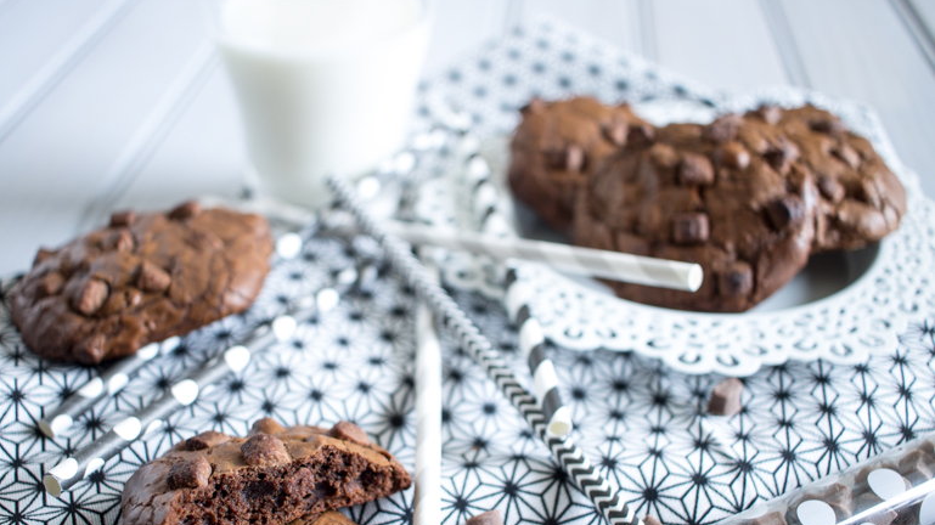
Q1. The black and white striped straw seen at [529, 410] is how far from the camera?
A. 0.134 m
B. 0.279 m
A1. B.

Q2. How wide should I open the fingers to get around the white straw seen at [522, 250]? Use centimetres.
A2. 0.6 cm.

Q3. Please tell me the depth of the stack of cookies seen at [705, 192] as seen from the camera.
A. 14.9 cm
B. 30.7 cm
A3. B.

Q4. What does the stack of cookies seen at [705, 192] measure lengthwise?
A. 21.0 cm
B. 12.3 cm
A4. B.

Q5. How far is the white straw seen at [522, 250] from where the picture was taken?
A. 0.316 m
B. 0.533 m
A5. A.

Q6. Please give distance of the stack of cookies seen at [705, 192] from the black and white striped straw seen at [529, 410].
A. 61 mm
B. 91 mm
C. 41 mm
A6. B.

